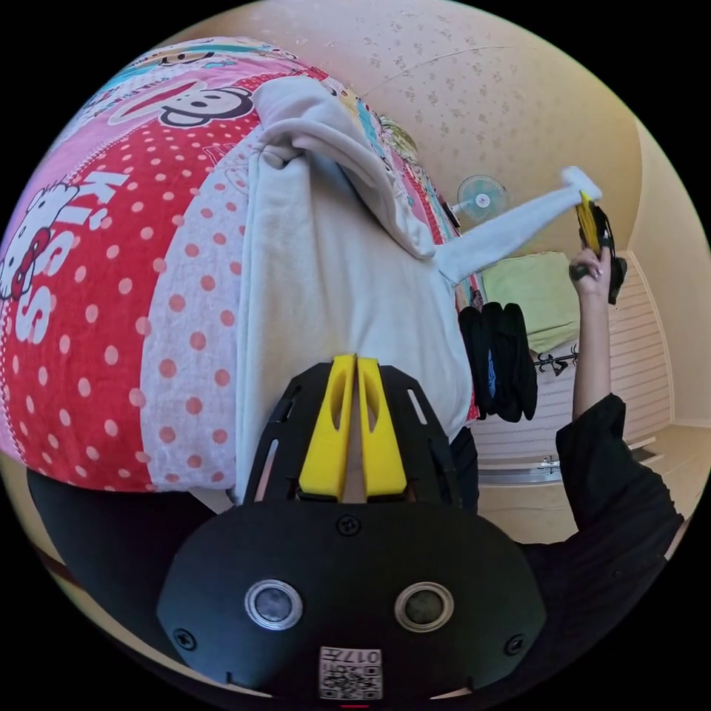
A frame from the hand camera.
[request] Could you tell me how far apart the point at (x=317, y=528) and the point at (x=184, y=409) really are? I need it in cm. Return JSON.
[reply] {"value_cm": 10.6}
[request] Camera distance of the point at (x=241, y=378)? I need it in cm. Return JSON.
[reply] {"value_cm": 12.0}
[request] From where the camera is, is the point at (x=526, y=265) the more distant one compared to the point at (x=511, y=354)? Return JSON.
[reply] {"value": true}
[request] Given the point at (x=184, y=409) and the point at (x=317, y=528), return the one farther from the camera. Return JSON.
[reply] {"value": "point at (x=184, y=409)"}
